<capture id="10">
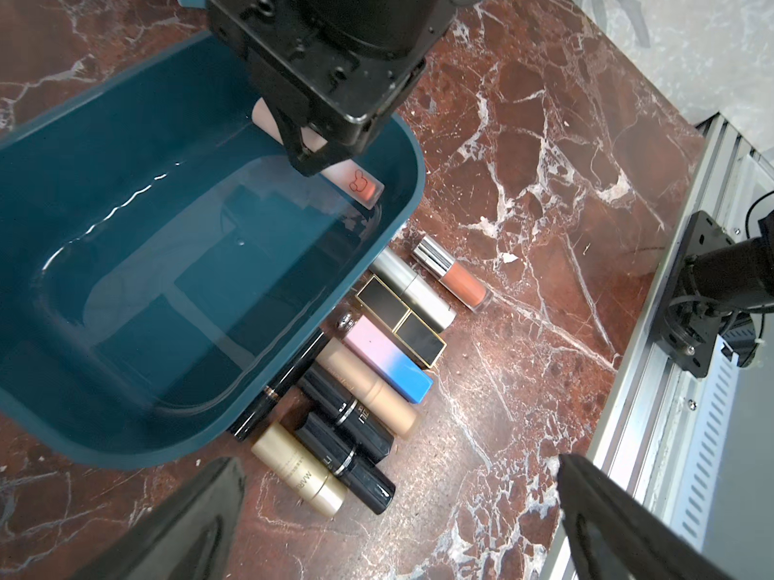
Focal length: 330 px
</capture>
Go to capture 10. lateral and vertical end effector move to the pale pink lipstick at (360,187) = 0.028 m left, 0.040 m up
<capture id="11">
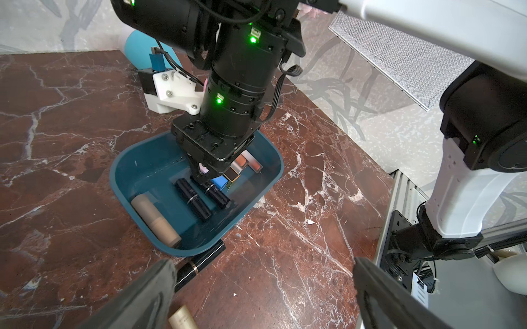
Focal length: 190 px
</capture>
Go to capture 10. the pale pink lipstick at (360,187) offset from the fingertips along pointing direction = 0.191 m
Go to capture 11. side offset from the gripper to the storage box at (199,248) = 0.072 m left
